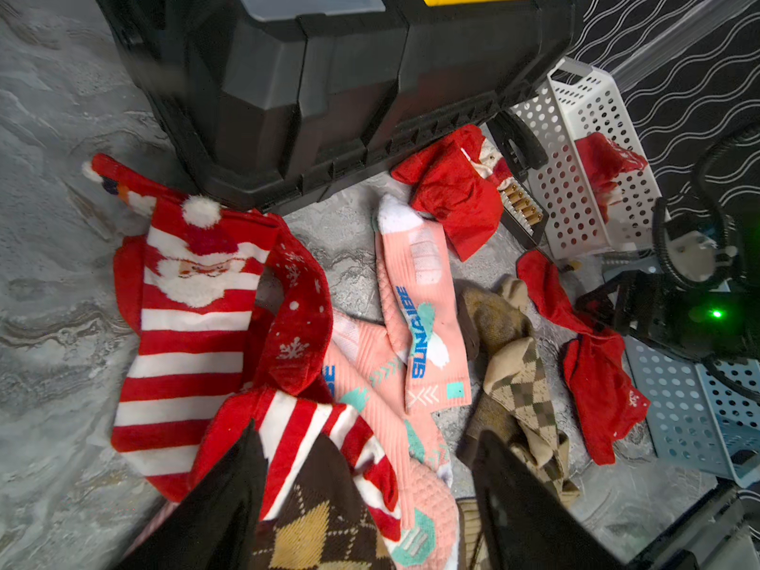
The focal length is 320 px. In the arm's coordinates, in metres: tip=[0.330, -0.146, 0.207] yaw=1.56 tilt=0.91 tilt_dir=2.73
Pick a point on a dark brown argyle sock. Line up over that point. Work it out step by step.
Dark brown argyle sock: at (322, 494)
Going straight down, the gripper lands at: (285, 421)
Error right in the image ≈ 0.032 m
Error up in the image ≈ -0.044 m
Image right, in the arm's axes = (cos(yaw), sin(yaw)) = (cos(1.56), sin(1.56)) = (0.011, 1.000)
Image up, in the arm's axes = (-sin(yaw), cos(yaw)) = (-1.000, 0.011)
Move = error right · image right + error up · image up = 0.032 · (0.011, 1.000) + (-0.044) · (-1.000, 0.011) = (0.044, 0.032) m
New position = tip + move = (0.330, -0.146) + (0.044, 0.032) = (0.374, -0.114) m
Length of the move = √(0.044² + 0.032²) = 0.054 m
Lined up before moving (within 0.02 m)? 0.054 ≥ 0.02, so no
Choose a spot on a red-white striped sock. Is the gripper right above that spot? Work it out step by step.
Red-white striped sock: at (287, 433)
Going straight down, the gripper lands at: (285, 421)
Error right in the image ≈ 0.003 m
Error up in the image ≈ -0.007 m
Image right, in the arm's axes = (cos(yaw), sin(yaw)) = (cos(1.56), sin(1.56)) = (0.011, 1.000)
Image up, in the arm's axes = (-sin(yaw), cos(yaw)) = (-1.000, 0.011)
Move = error right · image right + error up · image up = 0.003 · (0.011, 1.000) + (-0.007) · (-1.000, 0.011) = (0.007, 0.003) m
New position = tip + move = (0.330, -0.146) + (0.007, 0.003) = (0.337, -0.143) m
Length of the move = √(0.007² + 0.003²) = 0.008 m
Lined up (within 0.02 m)? 0.008 < 0.02, so yes
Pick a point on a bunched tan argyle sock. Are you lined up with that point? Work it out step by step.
Bunched tan argyle sock: at (519, 384)
Going straight down, the gripper lands at: (285, 421)
Error right in the image ≈ 0.266 m
Error up in the image ≈ 0.022 m
Image right, in the arm's axes = (cos(yaw), sin(yaw)) = (cos(1.56), sin(1.56)) = (0.011, 1.000)
Image up, in the arm's axes = (-sin(yaw), cos(yaw)) = (-1.000, 0.011)
Move = error right · image right + error up · image up = 0.266 · (0.011, 1.000) + 0.022 · (-1.000, 0.011) = (-0.019, 0.266) m
New position = tip + move = (0.330, -0.146) + (-0.019, 0.266) = (0.311, 0.120) m
Length of the move = √((-0.019)² + 0.266²) = 0.267 m
Lined up (within 0.02 m)? 0.267 ≥ 0.02, so no
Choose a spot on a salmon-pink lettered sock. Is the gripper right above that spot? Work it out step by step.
Salmon-pink lettered sock: at (420, 316)
Going straight down, the gripper lands at: (285, 421)
Error right in the image ≈ 0.133 m
Error up in the image ≈ 0.081 m
Image right, in the arm's axes = (cos(yaw), sin(yaw)) = (cos(1.56), sin(1.56)) = (0.011, 1.000)
Image up, in the arm's axes = (-sin(yaw), cos(yaw)) = (-1.000, 0.011)
Move = error right · image right + error up · image up = 0.133 · (0.011, 1.000) + 0.081 · (-1.000, 0.011) = (-0.080, 0.134) m
New position = tip + move = (0.330, -0.146) + (-0.080, 0.134) = (0.250, -0.012) m
Length of the move = √((-0.080)² + 0.134²) = 0.156 m
Lined up (within 0.02 m)? 0.156 ≥ 0.02, so no
